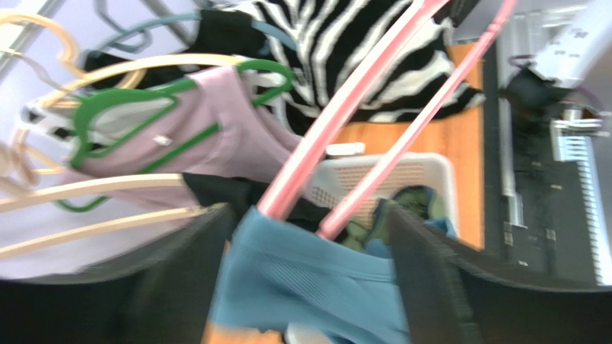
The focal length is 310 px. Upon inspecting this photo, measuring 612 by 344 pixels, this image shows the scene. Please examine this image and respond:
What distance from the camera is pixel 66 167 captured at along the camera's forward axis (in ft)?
1.338

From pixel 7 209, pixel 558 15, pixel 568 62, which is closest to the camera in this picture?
pixel 7 209

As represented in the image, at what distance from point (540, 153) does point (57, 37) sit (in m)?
0.748

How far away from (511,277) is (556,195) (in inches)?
23.36

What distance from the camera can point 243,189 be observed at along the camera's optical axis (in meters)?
0.371

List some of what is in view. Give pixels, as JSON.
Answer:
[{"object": "pink bars", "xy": [337, 122]}]

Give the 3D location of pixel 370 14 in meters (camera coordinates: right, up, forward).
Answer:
(0.121, 0.321, 0.618)

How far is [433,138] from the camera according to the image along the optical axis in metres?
0.669

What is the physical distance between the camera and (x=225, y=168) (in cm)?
48.2

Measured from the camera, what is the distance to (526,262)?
1.662ft

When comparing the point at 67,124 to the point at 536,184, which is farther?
the point at 536,184

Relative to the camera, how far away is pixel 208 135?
42.9 cm

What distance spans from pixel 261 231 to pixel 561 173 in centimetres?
60.4

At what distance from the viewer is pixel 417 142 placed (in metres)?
0.682

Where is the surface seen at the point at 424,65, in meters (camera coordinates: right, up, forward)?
(0.233, 0.224, 0.629)

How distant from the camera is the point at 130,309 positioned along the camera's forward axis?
60 millimetres

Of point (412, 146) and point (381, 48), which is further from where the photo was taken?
point (412, 146)

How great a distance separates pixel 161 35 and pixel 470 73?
0.637 m
